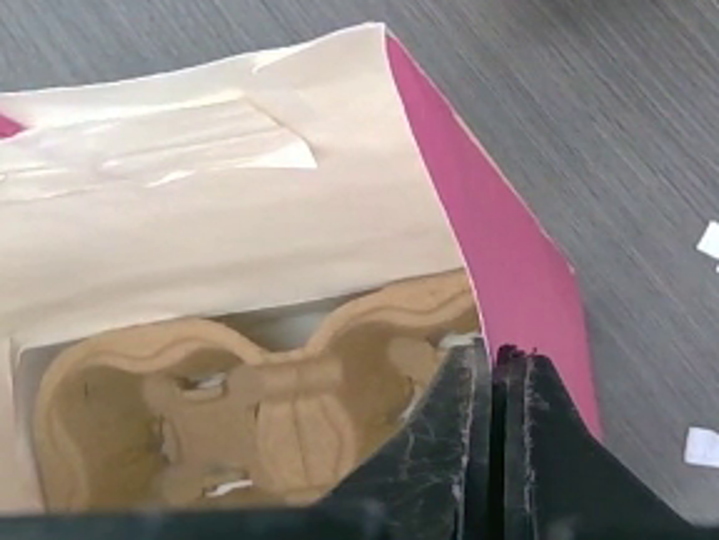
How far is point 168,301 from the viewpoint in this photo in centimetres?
35.8

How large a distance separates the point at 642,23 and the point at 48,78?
28.0 centimetres

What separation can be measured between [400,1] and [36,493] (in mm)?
263

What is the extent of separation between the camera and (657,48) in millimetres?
433

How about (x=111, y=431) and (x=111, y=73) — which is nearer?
(x=111, y=431)

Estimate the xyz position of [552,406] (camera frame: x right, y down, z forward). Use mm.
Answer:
(23, 16, 114)

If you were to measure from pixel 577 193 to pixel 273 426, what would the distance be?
0.17 meters

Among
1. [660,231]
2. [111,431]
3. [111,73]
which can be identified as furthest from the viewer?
[111,73]

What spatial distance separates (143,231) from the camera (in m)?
0.26

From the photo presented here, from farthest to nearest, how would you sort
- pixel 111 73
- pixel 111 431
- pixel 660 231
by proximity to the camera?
pixel 111 73
pixel 660 231
pixel 111 431

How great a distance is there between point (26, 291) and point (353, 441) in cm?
12.3

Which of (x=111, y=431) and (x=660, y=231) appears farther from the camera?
(x=660, y=231)

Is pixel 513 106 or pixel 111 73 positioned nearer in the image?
pixel 513 106

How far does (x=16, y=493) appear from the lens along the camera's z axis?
39.2cm

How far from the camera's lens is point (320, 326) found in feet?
1.17

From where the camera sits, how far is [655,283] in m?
0.41

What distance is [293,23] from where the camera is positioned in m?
0.47

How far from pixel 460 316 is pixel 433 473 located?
10.11 inches

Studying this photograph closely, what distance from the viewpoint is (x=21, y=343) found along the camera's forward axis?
39.0 cm

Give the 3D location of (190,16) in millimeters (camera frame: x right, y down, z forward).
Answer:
(-78, -120, 480)

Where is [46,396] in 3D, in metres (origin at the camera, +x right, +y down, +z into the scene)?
(-0.111, 0.045, 0.376)

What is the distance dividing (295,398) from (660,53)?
227mm

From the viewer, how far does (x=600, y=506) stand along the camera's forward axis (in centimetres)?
8.4
